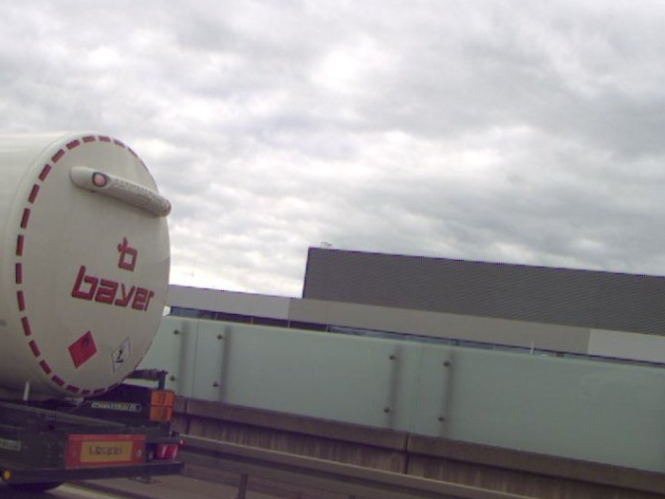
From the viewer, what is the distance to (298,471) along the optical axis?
993cm

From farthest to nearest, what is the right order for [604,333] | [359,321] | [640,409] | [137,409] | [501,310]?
[501,310] → [359,321] → [604,333] → [640,409] → [137,409]

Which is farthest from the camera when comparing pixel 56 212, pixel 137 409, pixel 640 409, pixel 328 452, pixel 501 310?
pixel 501 310

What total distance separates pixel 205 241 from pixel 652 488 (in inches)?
199

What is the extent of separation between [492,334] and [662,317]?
42.9 ft

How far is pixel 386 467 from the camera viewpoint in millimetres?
10867

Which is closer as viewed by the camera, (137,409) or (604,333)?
(137,409)

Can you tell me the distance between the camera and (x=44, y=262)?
703 cm

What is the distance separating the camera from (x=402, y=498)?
30.7 feet

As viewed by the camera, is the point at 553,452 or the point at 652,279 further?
the point at 652,279

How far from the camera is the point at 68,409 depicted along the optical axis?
7369 millimetres

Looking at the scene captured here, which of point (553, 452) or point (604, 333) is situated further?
point (604, 333)

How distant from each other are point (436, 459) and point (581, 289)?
203ft

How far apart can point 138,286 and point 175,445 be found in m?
1.46

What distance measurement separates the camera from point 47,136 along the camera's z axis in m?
7.88

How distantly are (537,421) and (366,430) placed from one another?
6.19 feet

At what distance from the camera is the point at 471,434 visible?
10.6 metres

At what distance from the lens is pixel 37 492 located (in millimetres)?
9430

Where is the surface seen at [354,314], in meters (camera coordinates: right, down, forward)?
(1.39, 4.41, 66.34)

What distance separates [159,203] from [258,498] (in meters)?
4.62

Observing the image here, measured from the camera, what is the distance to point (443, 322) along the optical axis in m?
64.6

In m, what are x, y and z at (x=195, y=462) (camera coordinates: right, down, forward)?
(-1.24, 1.86, 8.32)

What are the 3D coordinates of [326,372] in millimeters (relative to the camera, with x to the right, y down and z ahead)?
(-85, 1440, 11394)
